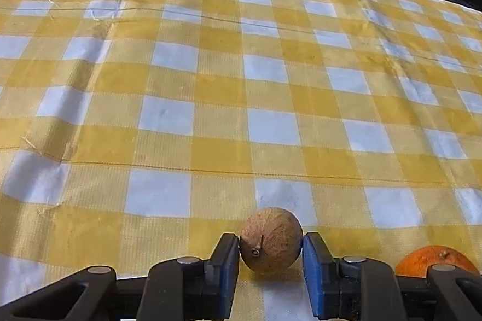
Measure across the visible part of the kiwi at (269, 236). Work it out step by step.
Actual size: about 2.6 cm
Edges: (265, 208), (276, 272)
Apparent size = sqrt((276 - 265)^2 + (272 - 208)^2) = 65 px
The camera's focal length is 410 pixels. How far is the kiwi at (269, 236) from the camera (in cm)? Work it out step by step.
Depth = focal length * actual size / apparent size = 410 * 2.6 / 65 = 16.4 cm
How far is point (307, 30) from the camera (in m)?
0.33
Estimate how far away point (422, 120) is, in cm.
28.4
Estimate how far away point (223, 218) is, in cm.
18.9
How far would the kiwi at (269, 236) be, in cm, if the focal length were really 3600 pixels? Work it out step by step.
Depth = focal length * actual size / apparent size = 3600 * 2.6 / 65 = 144.0 cm
